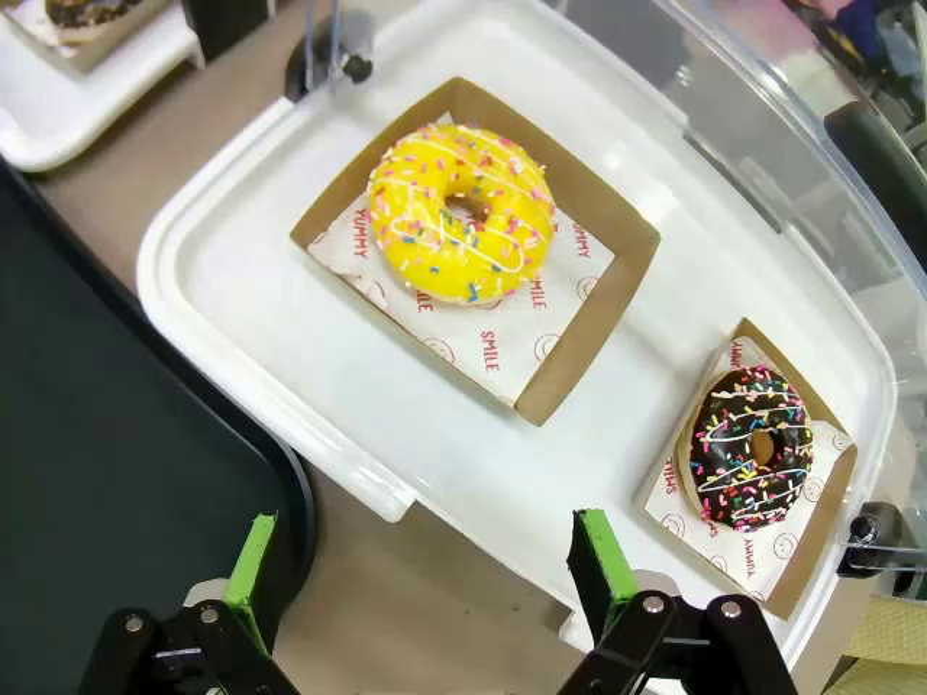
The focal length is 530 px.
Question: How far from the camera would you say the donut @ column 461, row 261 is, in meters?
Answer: It's roughly 0.232 m from the lens.

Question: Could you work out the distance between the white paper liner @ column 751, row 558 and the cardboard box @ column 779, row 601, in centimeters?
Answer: That's roughly 3.6 cm.

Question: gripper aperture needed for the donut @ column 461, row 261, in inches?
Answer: I'd say 3.5 in.

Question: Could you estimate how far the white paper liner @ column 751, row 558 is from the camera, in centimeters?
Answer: That's 28.0 cm.

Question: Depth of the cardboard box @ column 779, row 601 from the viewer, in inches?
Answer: I'd estimate 10.3 in.

